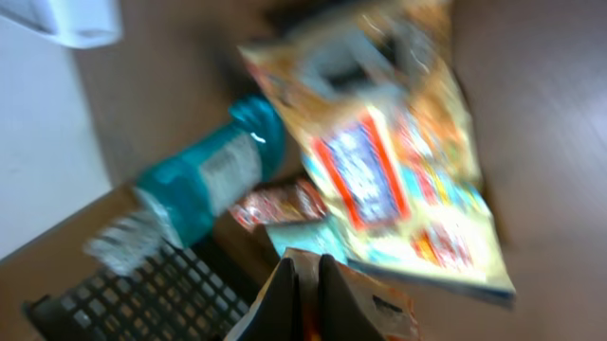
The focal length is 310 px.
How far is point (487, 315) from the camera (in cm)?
26.8
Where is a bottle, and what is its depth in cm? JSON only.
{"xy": [188, 188], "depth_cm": 22.5}
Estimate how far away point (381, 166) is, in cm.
19.3
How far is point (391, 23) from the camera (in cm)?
13.4
